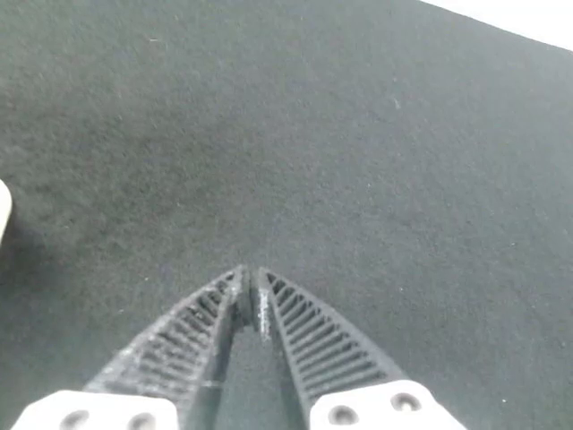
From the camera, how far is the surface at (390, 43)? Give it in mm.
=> 342
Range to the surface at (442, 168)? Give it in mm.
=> 287
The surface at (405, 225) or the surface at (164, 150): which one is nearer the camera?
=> surface at (164, 150)
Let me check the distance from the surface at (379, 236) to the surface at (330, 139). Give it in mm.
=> 73
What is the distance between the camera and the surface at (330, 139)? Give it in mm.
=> 264
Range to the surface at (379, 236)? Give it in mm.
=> 238
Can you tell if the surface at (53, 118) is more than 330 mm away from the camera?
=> no
